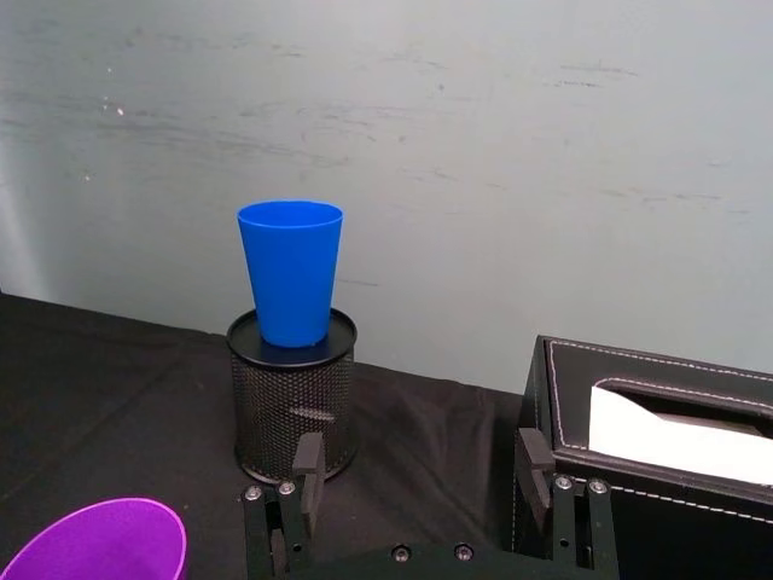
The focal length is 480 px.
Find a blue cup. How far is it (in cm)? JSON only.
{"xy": [291, 238], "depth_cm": 26.1}
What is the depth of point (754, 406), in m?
0.271
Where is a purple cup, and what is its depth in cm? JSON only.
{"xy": [127, 538], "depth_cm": 20.4}
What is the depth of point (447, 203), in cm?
68.4
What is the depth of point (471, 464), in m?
0.349
